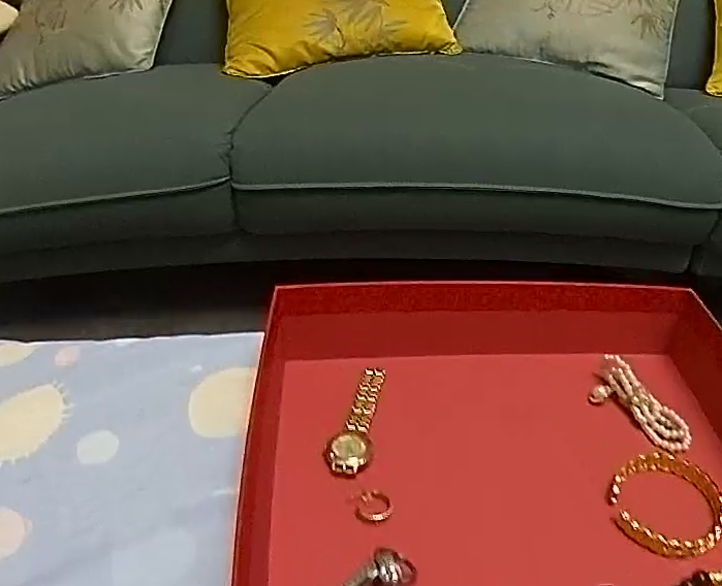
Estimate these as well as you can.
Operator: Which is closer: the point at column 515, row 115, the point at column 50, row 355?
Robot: The point at column 50, row 355.
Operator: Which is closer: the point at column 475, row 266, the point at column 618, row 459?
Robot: The point at column 618, row 459.
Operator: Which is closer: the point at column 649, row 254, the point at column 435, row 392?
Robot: The point at column 435, row 392.
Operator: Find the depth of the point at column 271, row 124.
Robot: Approx. 87.7 cm.
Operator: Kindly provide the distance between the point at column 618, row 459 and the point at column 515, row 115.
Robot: Approx. 68.6 cm.
